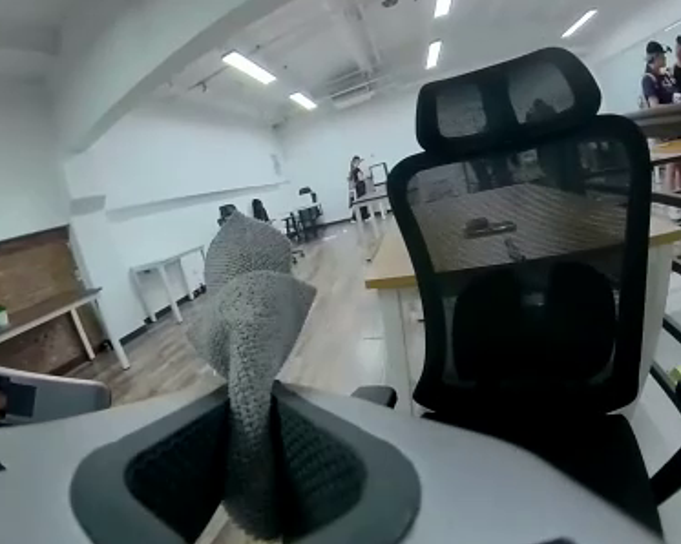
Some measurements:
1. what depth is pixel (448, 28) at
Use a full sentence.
As far as I can tell, pixel (448, 28) is 3.80 m from the camera.
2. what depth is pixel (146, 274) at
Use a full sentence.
As far as I can tell, pixel (146, 274) is 2.68 m from the camera.
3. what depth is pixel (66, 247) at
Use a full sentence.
As far as I can tell, pixel (66, 247) is 1.84 m from the camera.
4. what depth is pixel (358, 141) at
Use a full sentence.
As far as I can tell, pixel (358, 141) is 5.78 m from the camera.
